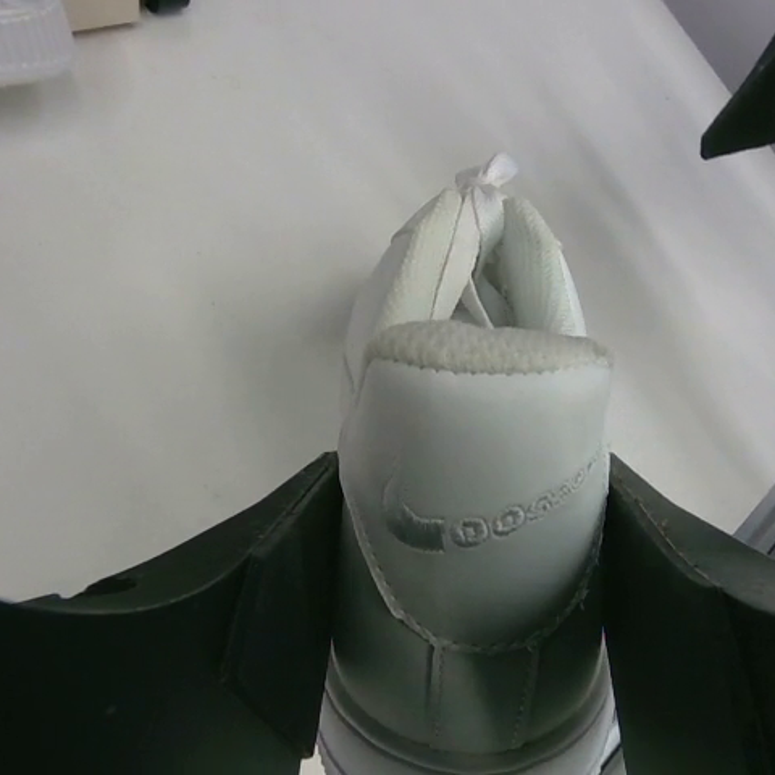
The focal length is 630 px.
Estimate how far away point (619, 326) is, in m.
0.44
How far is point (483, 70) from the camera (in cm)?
47.9
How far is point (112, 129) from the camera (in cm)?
33.0
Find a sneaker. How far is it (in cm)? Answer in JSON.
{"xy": [467, 661], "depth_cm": 11.6}
